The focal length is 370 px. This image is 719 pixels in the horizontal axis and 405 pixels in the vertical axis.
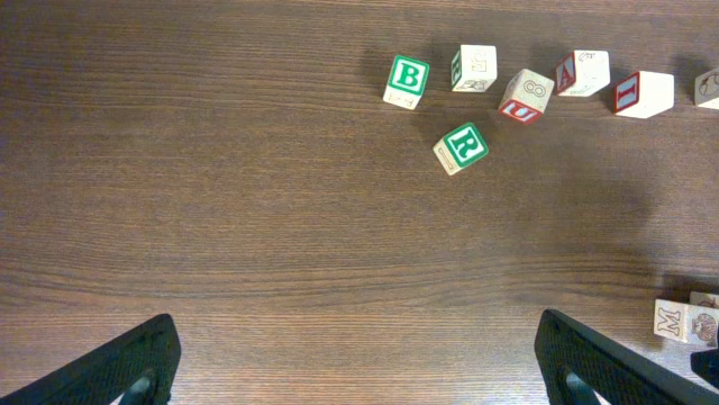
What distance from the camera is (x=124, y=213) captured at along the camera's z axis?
307 mm

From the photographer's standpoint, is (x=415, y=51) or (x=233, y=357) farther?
(x=415, y=51)

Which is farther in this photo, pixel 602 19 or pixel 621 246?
pixel 602 19

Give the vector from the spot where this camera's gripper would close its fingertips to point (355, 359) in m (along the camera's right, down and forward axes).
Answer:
(-0.004, 0.096, 0.207)

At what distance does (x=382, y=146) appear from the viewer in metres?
0.33

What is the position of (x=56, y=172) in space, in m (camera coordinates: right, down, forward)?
(-0.260, -0.026, 0.308)

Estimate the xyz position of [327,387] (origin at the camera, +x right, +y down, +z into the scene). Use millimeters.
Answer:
(-27, 151, 298)

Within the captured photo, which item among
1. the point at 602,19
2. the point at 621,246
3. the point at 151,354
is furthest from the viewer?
the point at 602,19

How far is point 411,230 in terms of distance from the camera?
31.8 centimetres

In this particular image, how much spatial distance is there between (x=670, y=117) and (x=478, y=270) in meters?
0.24

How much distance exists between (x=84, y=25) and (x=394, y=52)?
28.2 centimetres

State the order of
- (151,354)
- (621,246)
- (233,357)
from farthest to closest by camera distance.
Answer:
(621,246)
(233,357)
(151,354)

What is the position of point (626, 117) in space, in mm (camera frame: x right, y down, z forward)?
(251, -81, 342)

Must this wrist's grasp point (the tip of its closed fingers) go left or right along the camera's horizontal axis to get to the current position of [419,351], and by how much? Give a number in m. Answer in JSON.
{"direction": "right", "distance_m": 0.050}

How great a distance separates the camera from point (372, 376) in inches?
11.84

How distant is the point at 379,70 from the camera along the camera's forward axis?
33.5 centimetres

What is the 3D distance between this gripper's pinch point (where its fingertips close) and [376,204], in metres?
0.23

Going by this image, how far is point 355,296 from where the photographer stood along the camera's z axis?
30.8cm

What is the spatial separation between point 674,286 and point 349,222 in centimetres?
29.7

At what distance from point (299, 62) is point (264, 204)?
13.3 cm

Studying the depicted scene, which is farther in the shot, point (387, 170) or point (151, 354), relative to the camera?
point (387, 170)

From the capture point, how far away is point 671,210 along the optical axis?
33.2cm

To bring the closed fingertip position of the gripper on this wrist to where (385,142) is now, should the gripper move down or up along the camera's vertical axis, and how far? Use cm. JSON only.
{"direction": "up", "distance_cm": 8.8}

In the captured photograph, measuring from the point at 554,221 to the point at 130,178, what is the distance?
0.37 m

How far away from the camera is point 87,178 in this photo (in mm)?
309

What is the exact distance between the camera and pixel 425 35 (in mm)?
342

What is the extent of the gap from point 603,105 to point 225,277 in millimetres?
379
